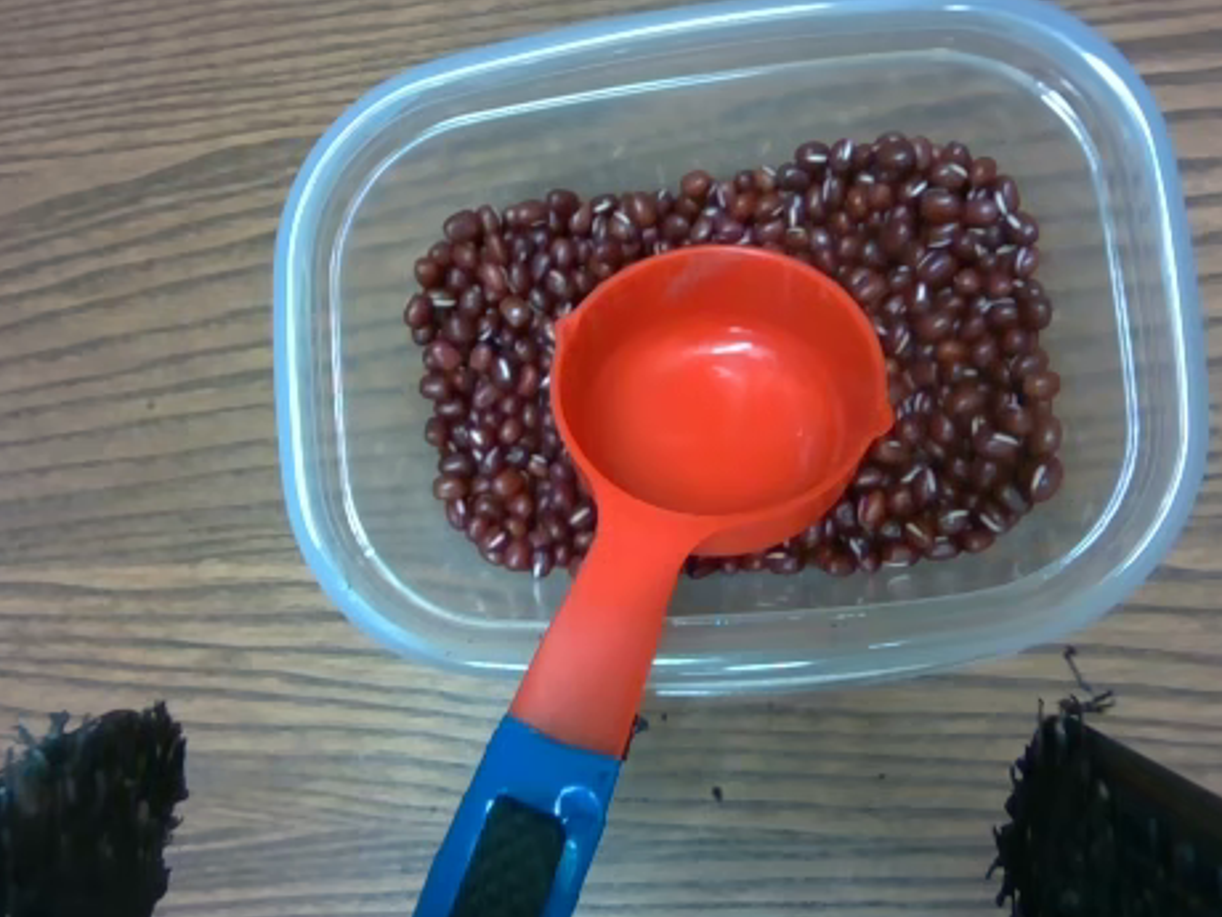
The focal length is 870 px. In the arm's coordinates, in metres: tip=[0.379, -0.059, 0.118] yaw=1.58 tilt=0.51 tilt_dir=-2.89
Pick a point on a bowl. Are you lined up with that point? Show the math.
Bowl: at (599, 104)
Spot straight below the gripper: (643, 678)
Error right in the image ≈ -0.011 m
Error up in the image ≈ 0.103 m
Image right, in the arm's axes = (cos(yaw), sin(yaw)) = (cos(1.58), sin(1.58)) = (-0.009, 1.000)
Image up, in the arm's axes = (-sin(yaw), cos(yaw)) = (-1.000, -0.009)
Move = error right * image right + error up * image up = -0.011 * (-0.009, 1.000) + 0.103 * (-1.000, -0.009) = (-0.103, -0.012) m
New position = tip + move = (0.379, -0.059) + (-0.103, -0.012) = (0.276, -0.071) m
Distance to move = sqrt((-0.103)^2 + (-0.012)^2) = 0.104 m
Lined up (within 0.02 m)? 0.104 >= 0.02, so no
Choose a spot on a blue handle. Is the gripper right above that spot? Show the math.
Blue handle: at (540, 793)
Spot straight below the gripper: (643, 678)
Error right in the image ≈ -0.015 m
Error up in the image ≈ -0.017 m
Image right, in the arm's axes = (cos(yaw), sin(yaw)) = (cos(1.58), sin(1.58)) = (-0.009, 1.000)
Image up, in the arm's axes = (-sin(yaw), cos(yaw)) = (-1.000, -0.009)
Move = error right * image right + error up * image up = -0.015 * (-0.009, 1.000) + (-0.017) * (-1.000, -0.009) = (0.017, -0.015) m
New position = tip + move = (0.379, -0.059) + (0.017, -0.015) = (0.396, -0.074) m
Distance to move = sqrt(0.017^2 + (-0.015)^2) = 0.023 m
Lined up (within 0.02 m)? 0.023 >= 0.02, so no
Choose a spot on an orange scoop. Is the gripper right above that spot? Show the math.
Orange scoop: at (715, 381)
Spot straight below the gripper: (643, 678)
Error right in the image ≈ 0.010 m
Error up in the image ≈ 0.054 m
Image right, in the arm's axes = (cos(yaw), sin(yaw)) = (cos(1.58), sin(1.58)) = (-0.009, 1.000)
Image up, in the arm's axes = (-sin(yaw), cos(yaw)) = (-1.000, -0.009)
Move = error right * image right + error up * image up = 0.010 * (-0.009, 1.000) + 0.054 * (-1.000, -0.009) = (-0.054, 0.010) m
New position = tip + move = (0.379, -0.059) + (-0.054, 0.010) = (0.325, -0.049) m
Distance to move = sqrt((-0.054)^2 + 0.010^2) = 0.055 m
Lined up (within 0.02 m)? 0.055 >= 0.02, so no
